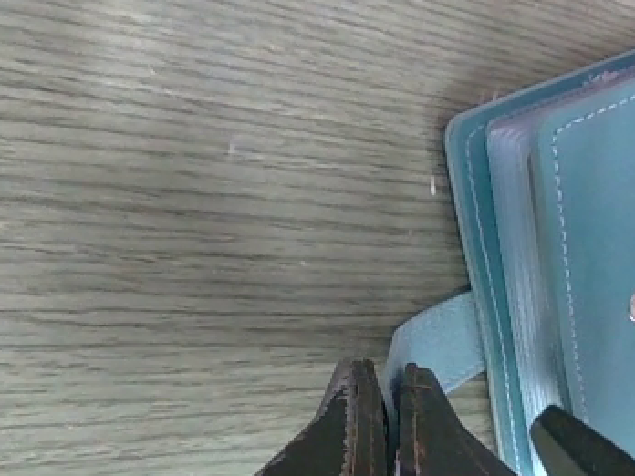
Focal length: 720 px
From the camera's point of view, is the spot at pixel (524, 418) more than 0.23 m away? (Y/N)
N
